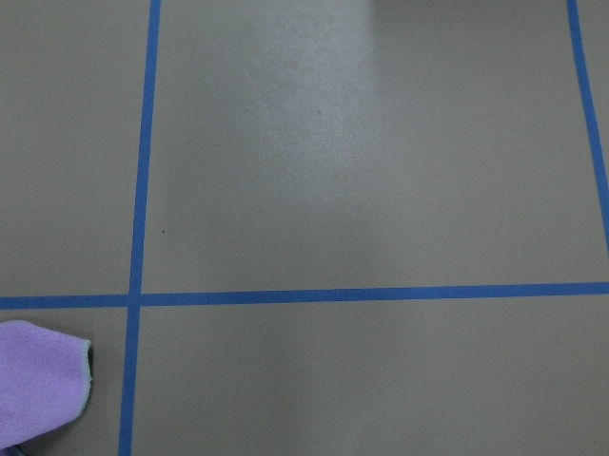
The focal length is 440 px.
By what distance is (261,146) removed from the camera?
1.274ft

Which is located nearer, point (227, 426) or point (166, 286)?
point (227, 426)

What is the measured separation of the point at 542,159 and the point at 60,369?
0.432m

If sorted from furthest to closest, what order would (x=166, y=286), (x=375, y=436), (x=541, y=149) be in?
(x=541, y=149)
(x=166, y=286)
(x=375, y=436)

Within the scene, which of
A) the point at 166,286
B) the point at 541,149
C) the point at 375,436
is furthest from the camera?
the point at 541,149

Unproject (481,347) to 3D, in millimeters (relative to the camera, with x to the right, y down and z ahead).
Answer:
(140, 97, 352)

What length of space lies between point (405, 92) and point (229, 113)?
0.525 feet

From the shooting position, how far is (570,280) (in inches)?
14.29

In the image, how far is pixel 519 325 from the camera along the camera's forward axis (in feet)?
1.166

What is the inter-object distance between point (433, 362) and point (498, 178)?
16.7cm

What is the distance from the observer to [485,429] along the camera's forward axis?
0.339 m

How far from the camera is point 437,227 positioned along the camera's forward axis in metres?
0.373

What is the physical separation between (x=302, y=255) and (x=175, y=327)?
11.8 centimetres

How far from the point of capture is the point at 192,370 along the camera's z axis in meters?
0.349

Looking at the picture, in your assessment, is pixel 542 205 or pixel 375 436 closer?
pixel 375 436

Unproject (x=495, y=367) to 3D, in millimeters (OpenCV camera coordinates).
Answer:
(150, 112, 349)

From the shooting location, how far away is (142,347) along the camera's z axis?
0.353 m

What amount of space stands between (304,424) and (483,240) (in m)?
0.208

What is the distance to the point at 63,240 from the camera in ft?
1.217

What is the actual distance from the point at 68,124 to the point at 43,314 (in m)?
0.167

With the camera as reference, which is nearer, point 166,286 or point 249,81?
point 166,286

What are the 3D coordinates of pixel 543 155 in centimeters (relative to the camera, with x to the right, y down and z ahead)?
(20.9, -6.3, 38.6)

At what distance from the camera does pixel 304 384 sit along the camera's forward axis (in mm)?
346
